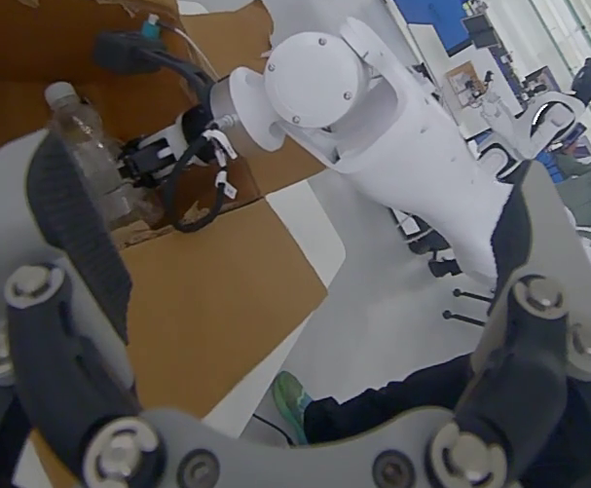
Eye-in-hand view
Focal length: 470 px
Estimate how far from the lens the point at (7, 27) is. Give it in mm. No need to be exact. approximately 372 millimeters
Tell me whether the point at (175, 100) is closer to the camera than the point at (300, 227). yes
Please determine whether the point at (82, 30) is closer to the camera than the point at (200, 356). no
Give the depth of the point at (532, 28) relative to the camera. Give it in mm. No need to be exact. approximately 5169 millimeters
